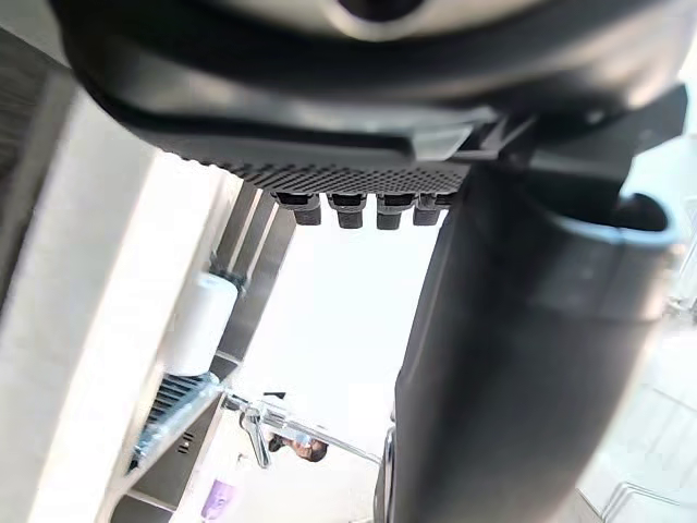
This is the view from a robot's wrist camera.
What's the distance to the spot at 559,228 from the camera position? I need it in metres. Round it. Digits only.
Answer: 0.04
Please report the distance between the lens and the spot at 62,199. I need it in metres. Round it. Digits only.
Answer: 0.19
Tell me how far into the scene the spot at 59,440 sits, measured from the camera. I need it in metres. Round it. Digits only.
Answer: 0.21
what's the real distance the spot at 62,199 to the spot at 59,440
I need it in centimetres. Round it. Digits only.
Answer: 16
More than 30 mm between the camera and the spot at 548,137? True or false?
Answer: true
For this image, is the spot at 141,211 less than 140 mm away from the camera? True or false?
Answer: false
